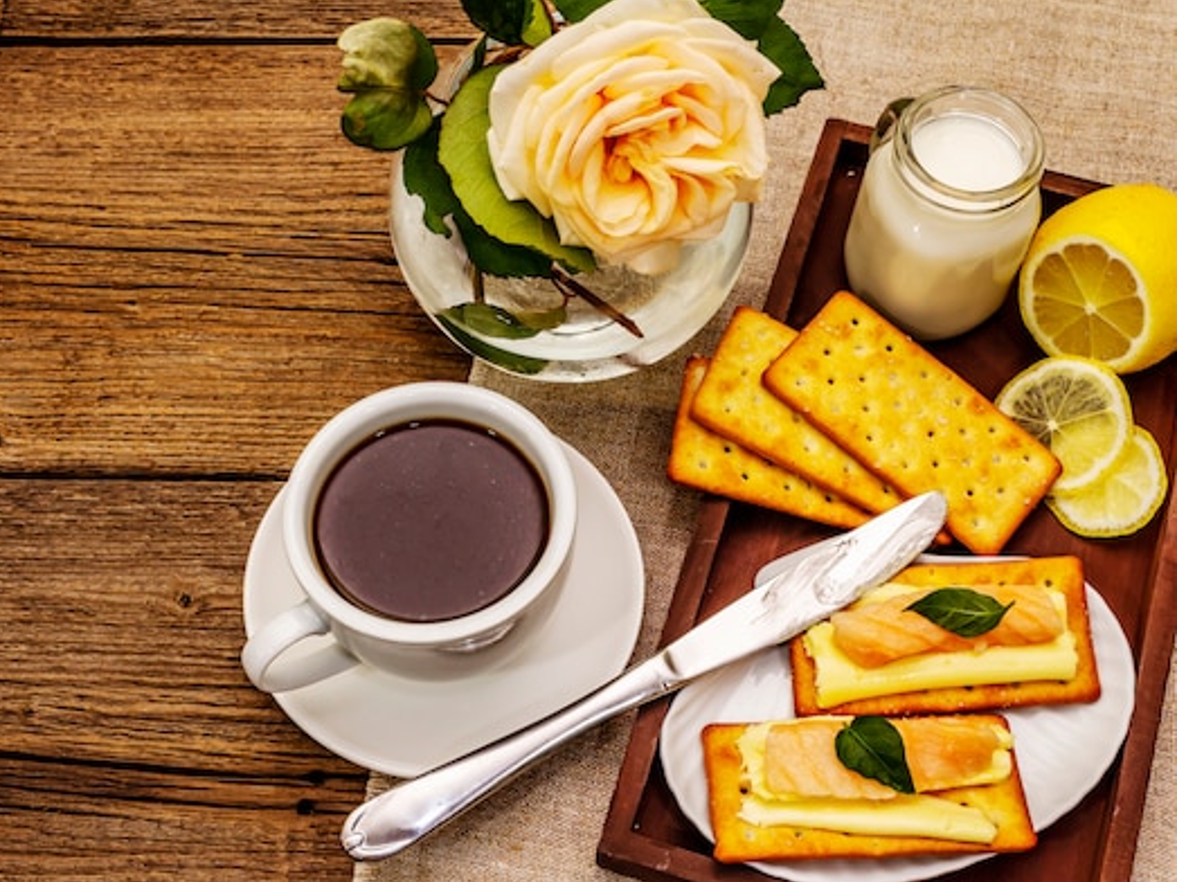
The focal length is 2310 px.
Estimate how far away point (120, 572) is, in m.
0.787
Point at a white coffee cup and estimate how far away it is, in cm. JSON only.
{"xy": [374, 631], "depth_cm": 67.4}
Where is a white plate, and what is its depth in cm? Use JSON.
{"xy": [1038, 752], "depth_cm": 70.7}
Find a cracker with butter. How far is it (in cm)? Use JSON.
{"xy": [856, 806], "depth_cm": 69.0}
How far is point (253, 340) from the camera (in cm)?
81.8
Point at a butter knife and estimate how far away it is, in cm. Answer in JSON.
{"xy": [660, 671], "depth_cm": 71.1}
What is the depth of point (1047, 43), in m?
0.841
